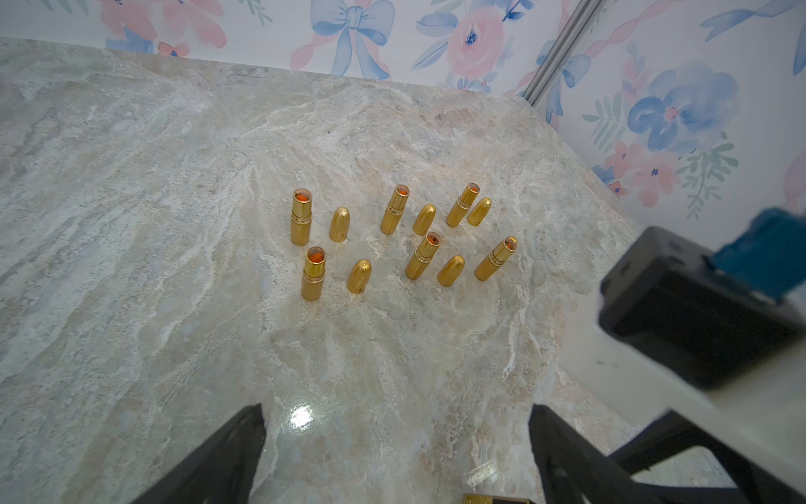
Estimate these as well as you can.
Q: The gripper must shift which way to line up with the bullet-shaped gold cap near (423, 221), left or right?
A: right
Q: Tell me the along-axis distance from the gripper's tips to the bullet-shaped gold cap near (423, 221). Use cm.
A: 25.9
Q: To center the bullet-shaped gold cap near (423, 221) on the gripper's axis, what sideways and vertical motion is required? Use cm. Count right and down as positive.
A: (3.2, 3.2)
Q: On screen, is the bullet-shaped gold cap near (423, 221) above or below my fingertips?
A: above
